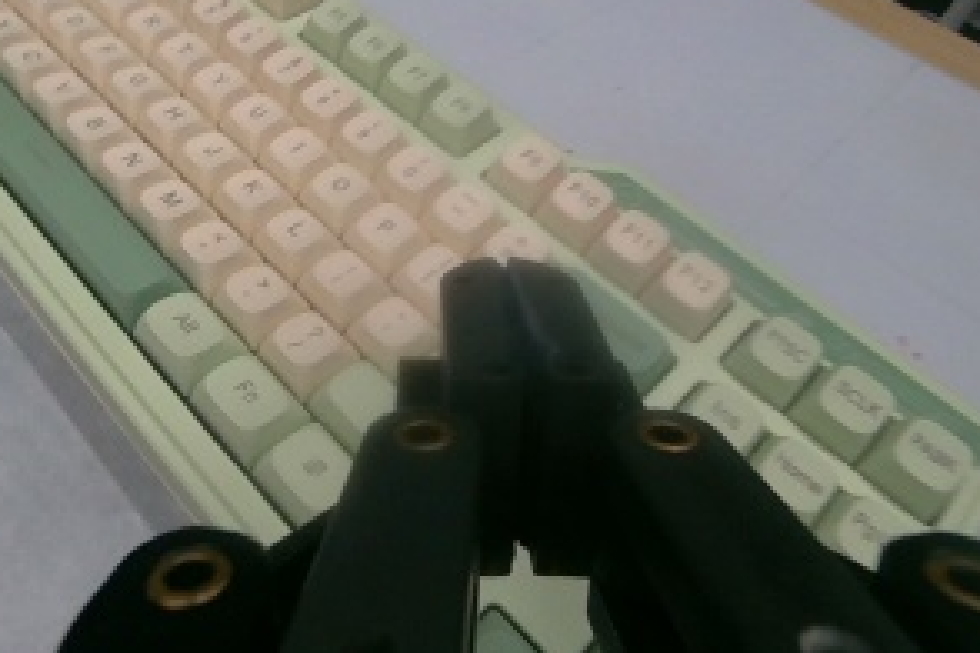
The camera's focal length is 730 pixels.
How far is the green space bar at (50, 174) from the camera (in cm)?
18.8
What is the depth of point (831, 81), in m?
0.327
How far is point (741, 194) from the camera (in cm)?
27.0
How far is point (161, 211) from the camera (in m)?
0.186
